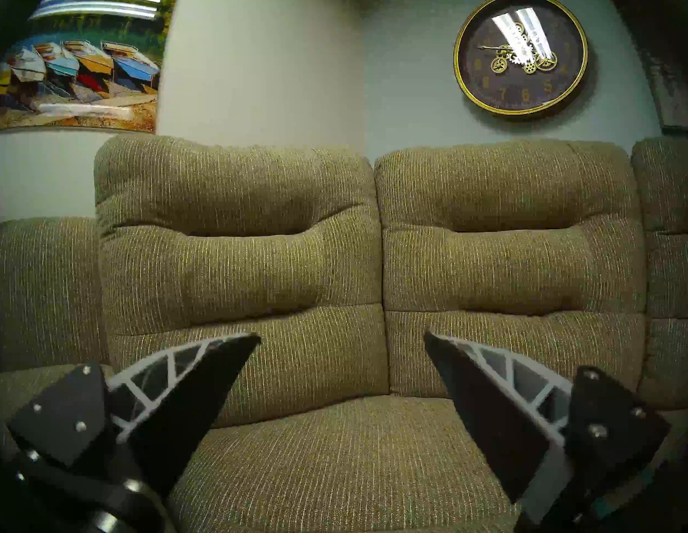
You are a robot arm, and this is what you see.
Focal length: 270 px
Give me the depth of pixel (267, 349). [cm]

about 54.1cm

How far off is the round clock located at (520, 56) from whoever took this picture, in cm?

about 89.9cm

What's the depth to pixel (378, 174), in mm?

about 770mm

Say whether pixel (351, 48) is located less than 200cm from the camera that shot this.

yes

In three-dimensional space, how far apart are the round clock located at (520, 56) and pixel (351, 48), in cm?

about 100.6cm

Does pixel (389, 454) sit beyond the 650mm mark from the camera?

no

